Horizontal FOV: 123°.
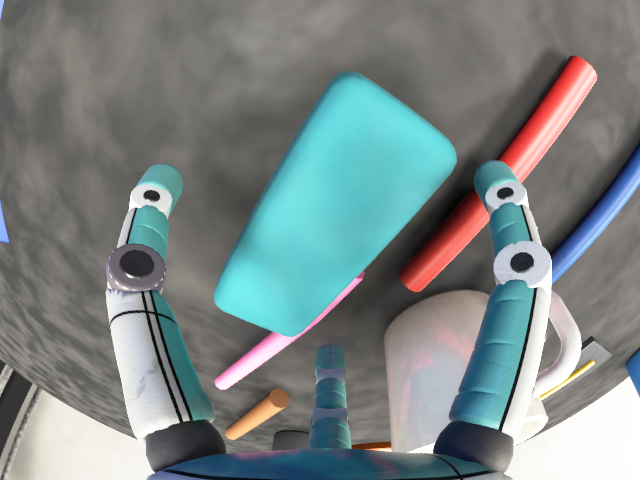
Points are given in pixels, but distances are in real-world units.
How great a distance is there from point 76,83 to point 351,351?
0.790ft

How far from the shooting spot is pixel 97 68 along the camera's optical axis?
95 mm

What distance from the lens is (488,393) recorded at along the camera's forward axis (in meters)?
0.043

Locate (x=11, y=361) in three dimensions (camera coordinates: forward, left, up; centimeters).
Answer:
(39.7, 74.3, -29.3)

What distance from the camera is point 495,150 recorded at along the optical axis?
0.380ft

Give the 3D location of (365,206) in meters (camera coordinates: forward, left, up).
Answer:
(0.098, -0.015, 0.011)

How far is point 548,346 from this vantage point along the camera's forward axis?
0.215 metres

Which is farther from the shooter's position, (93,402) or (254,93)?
(93,402)

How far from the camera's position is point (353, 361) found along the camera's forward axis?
0.713 ft

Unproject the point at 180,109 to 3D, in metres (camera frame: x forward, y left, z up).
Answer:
(0.111, 0.060, 0.056)

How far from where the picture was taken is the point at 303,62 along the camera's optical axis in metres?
0.100

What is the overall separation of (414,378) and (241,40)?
17.2 cm

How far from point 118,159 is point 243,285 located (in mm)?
92

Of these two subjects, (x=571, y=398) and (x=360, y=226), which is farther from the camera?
(x=571, y=398)

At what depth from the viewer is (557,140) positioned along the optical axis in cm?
10.8

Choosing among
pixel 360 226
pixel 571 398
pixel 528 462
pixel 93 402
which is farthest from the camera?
pixel 528 462

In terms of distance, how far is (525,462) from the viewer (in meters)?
1.998

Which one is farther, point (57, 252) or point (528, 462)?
point (528, 462)

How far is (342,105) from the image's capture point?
0.260ft

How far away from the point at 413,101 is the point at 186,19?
98 millimetres

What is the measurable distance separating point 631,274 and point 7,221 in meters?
0.537

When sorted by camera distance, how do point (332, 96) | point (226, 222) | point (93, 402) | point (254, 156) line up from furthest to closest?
point (93, 402), point (226, 222), point (254, 156), point (332, 96)

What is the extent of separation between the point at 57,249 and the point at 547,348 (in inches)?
16.98
